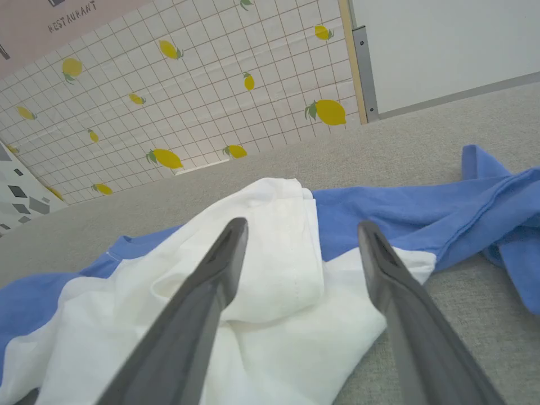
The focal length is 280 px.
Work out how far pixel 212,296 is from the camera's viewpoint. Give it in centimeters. 7.5 cm.
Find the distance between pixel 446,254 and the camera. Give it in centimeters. 14.1 cm.
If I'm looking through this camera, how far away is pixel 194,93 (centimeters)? 83.9 cm.
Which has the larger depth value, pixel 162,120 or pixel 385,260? Pixel 162,120.
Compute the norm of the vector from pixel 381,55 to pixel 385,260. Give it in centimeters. 95.3 cm.
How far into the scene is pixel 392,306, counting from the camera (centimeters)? 7.1 cm.
